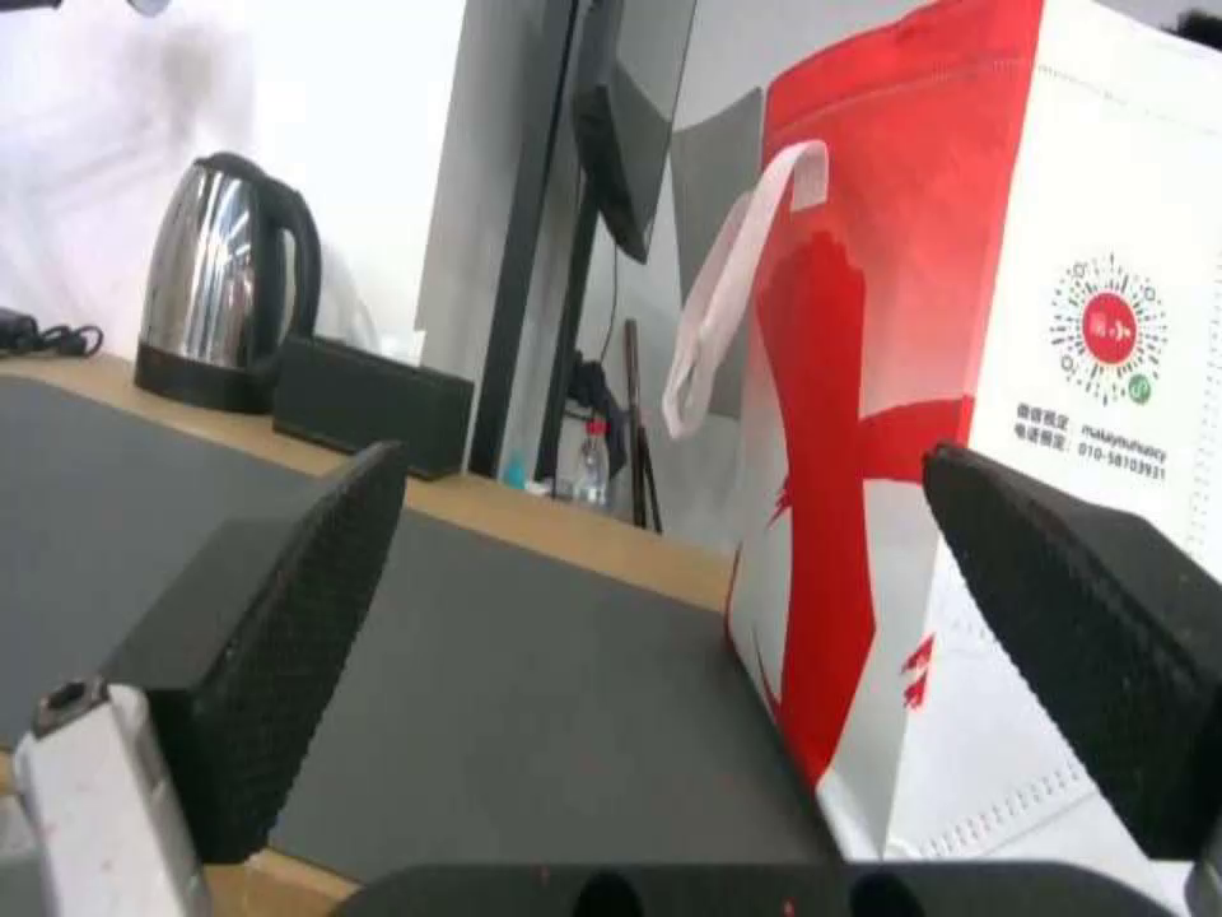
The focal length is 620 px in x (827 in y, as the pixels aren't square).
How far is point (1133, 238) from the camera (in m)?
0.273
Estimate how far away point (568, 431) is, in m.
1.455
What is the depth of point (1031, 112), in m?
0.270
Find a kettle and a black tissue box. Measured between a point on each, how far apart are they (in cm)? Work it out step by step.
Kettle: at (218, 320), depth ~ 77.2 cm
Black tissue box: at (345, 399), depth ~ 76.5 cm
Difference across the image ~ 18.1 cm
Depth difference = 77.2 - 76.5 = 0.7 cm
Straight-line distance = sqrt(difference across the image**2 + depth difference**2) = sqrt(18.1**2 + 0.7**2) = 18.1 cm
